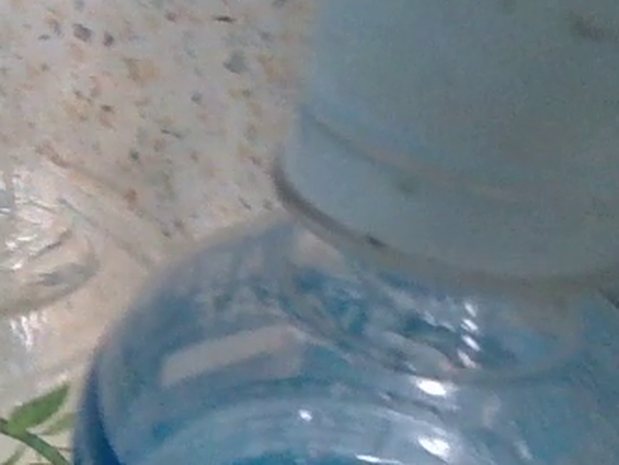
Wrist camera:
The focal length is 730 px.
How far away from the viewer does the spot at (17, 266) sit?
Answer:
It's 14.0 cm away.
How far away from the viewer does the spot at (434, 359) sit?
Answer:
It's 9.9 cm away.
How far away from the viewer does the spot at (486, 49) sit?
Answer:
It's 9.2 cm away.
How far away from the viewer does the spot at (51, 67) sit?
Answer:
It's 15.4 cm away.
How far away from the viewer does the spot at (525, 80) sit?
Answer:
It's 9.0 cm away.
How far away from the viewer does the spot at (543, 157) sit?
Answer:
It's 9.1 cm away.
